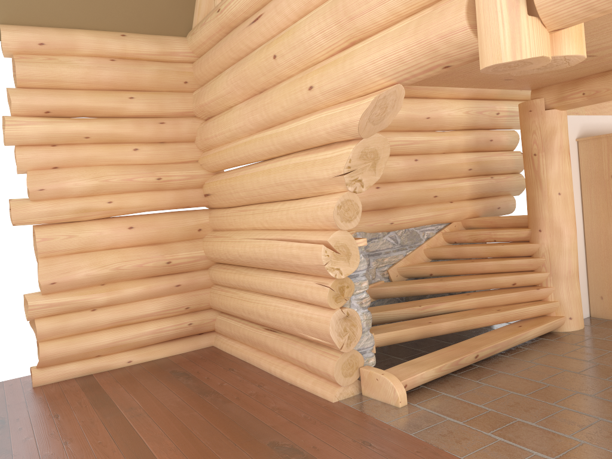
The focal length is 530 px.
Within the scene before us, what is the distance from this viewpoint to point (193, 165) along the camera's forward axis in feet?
24.6

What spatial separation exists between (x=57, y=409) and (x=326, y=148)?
3.93 meters

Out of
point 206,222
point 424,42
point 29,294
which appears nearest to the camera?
point 424,42

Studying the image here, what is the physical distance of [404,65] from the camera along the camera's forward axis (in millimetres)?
3839

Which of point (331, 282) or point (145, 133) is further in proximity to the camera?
point (145, 133)

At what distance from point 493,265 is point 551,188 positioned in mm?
1182

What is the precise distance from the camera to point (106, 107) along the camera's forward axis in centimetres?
681

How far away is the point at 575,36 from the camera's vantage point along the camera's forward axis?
10.5 feet

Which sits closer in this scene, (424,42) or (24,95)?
(424,42)

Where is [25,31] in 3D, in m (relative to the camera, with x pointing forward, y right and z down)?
(6.35, -3.36, -2.36)

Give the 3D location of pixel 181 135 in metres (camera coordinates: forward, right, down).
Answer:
(7.32, -1.72, -1.29)

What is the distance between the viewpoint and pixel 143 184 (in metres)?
7.11

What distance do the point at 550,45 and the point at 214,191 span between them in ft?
16.3

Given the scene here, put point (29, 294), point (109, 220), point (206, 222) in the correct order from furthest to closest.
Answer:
point (206, 222), point (109, 220), point (29, 294)

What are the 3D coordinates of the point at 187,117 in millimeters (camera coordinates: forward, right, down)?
(7450, -1659, -1575)

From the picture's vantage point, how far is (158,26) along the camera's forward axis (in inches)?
283

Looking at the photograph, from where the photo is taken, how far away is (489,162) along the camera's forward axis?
7901 mm

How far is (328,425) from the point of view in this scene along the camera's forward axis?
4544 mm

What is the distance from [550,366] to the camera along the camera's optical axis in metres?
5.45

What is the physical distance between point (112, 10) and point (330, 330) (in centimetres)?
498

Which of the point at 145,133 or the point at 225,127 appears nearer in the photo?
the point at 225,127

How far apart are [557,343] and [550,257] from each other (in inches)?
43.4

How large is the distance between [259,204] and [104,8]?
322 cm
